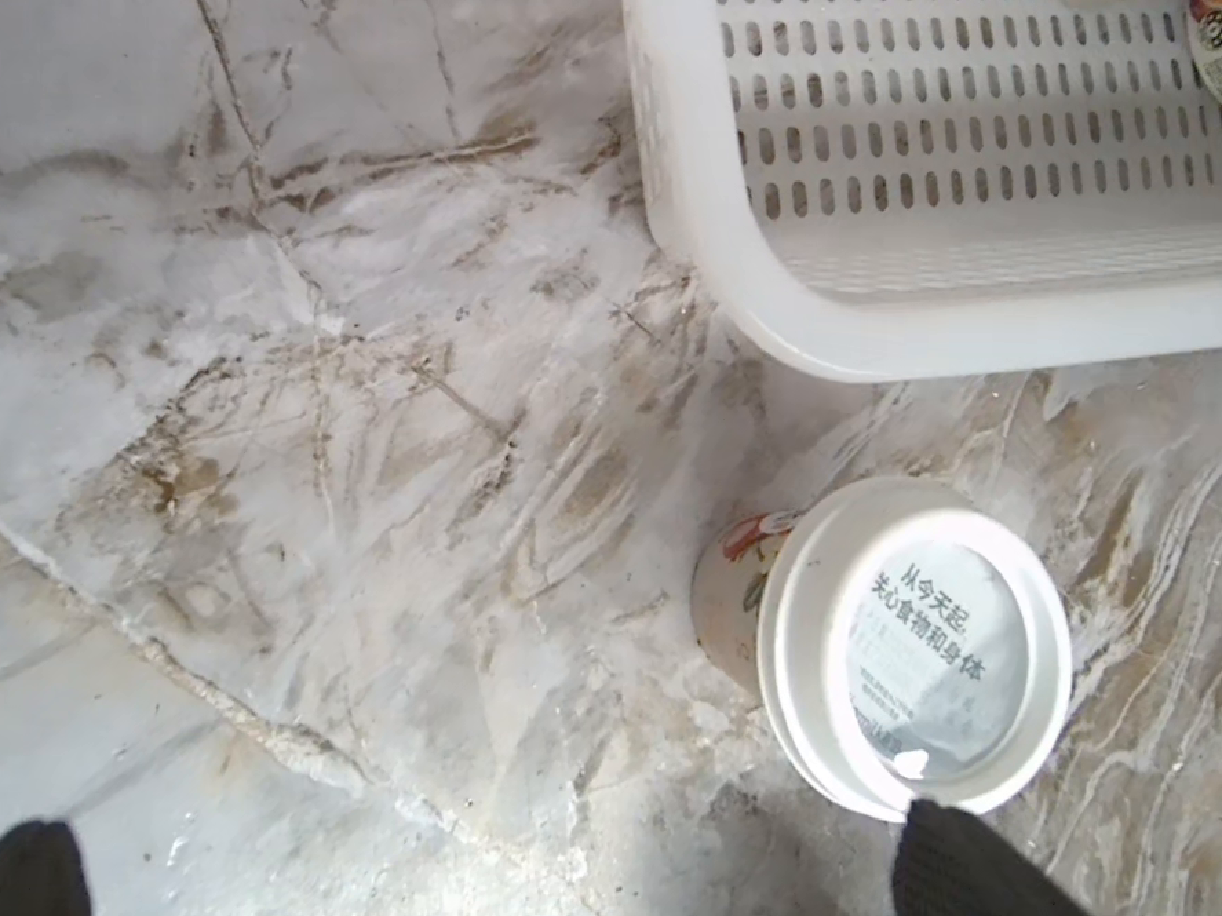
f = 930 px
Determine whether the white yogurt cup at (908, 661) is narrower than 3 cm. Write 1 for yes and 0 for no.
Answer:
0
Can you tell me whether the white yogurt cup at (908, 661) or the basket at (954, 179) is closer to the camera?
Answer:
white yogurt cup
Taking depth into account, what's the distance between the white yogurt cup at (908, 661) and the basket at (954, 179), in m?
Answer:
0.156
